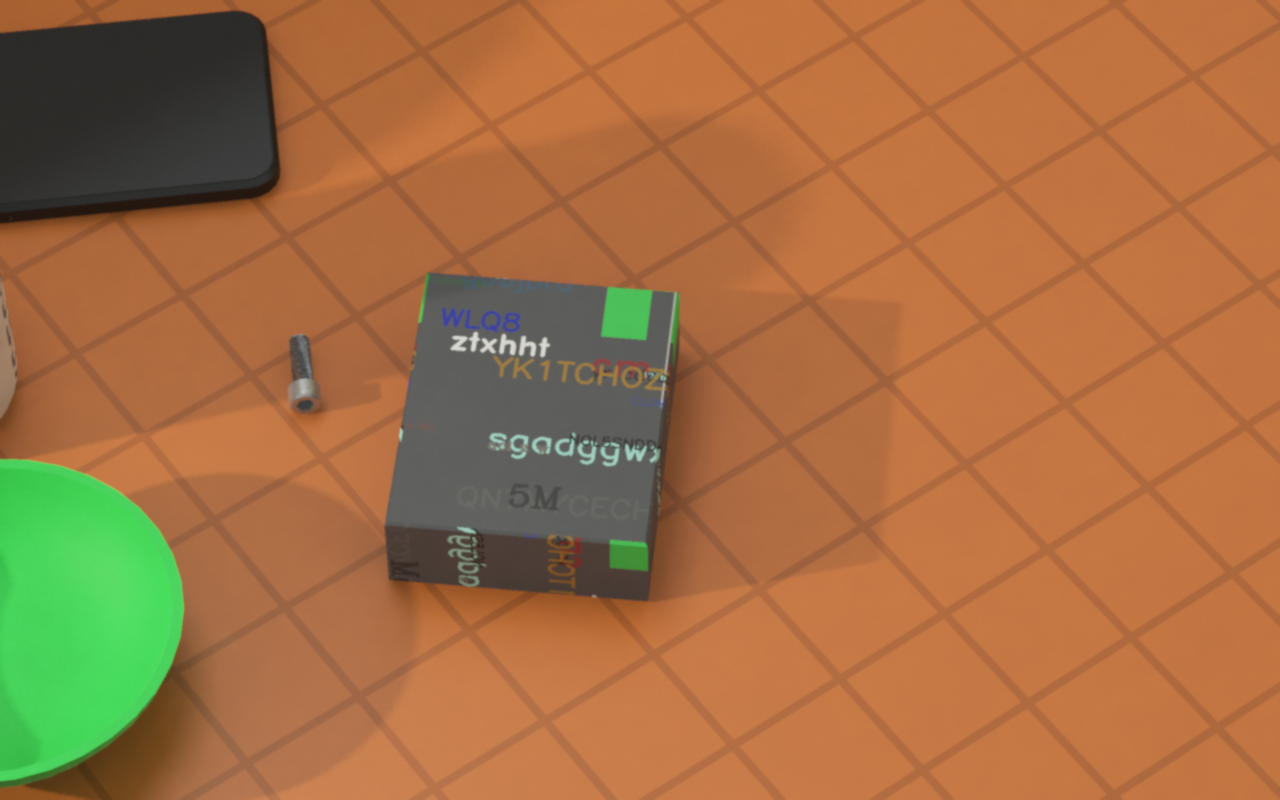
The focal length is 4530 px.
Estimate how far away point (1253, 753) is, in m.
1.211
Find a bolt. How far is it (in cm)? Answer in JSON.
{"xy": [302, 377], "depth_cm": 127.9}
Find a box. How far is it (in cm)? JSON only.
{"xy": [534, 437], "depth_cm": 124.1}
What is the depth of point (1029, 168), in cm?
133.3
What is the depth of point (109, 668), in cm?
122.2
